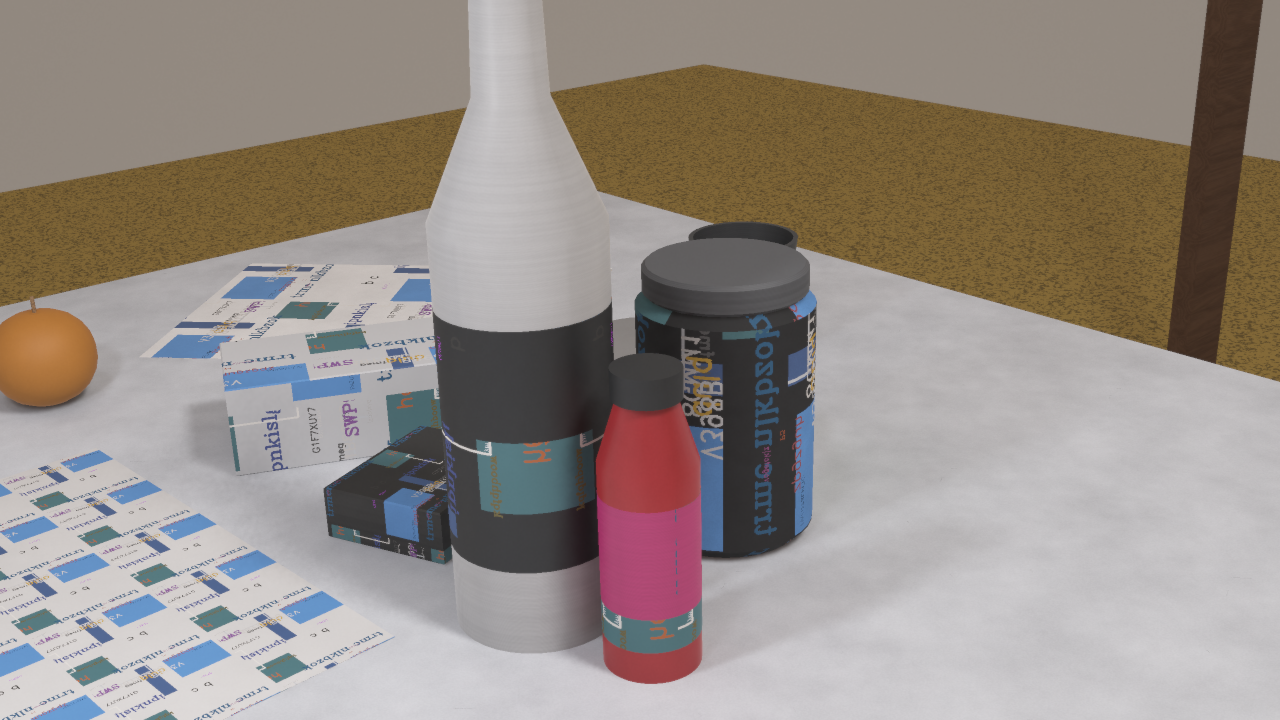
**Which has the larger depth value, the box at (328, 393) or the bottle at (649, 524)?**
box

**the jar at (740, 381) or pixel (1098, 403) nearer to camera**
jar at (740, 381)

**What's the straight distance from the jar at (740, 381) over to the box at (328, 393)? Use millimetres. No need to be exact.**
259

